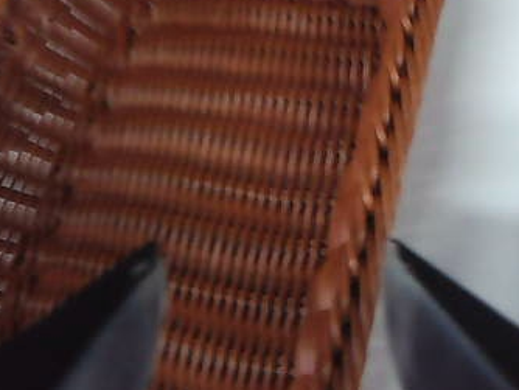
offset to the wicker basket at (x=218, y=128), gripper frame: left 2.6 centimetres / down 4.5 centimetres / forward 19.3 centimetres
